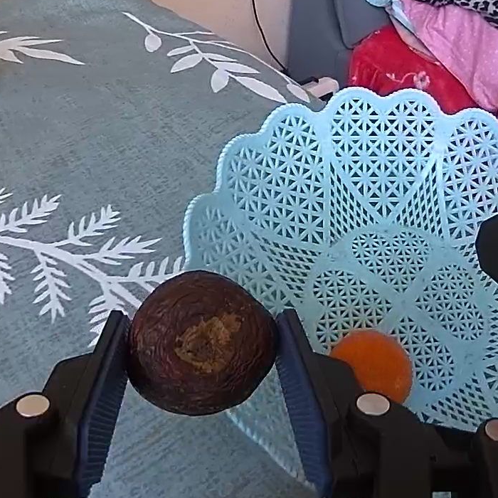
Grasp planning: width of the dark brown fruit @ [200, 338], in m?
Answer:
It measures about 0.037 m.
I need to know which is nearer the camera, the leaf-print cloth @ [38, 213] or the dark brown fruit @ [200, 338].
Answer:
The dark brown fruit, it seems.
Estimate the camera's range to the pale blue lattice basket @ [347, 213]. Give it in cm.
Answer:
It's roughly 23.9 cm from the lens.
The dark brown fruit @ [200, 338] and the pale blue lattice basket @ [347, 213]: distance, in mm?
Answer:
About 159 mm.
